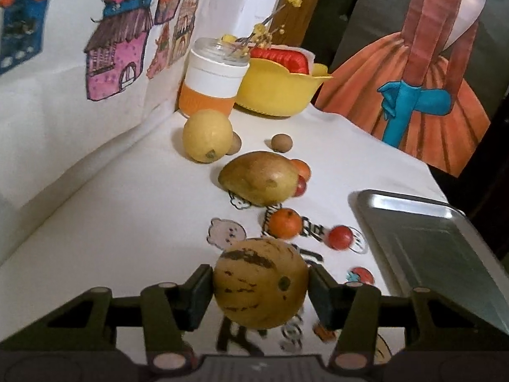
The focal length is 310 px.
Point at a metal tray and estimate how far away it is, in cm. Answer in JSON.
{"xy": [425, 243], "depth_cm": 34.6}
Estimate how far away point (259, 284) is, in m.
0.13
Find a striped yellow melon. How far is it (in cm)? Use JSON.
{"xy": [260, 277], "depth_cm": 13.5}
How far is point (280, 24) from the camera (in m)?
0.58
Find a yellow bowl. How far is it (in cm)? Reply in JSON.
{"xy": [270, 90], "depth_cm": 46.1}
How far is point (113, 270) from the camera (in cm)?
19.0
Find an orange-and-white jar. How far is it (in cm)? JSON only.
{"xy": [216, 69], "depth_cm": 37.0}
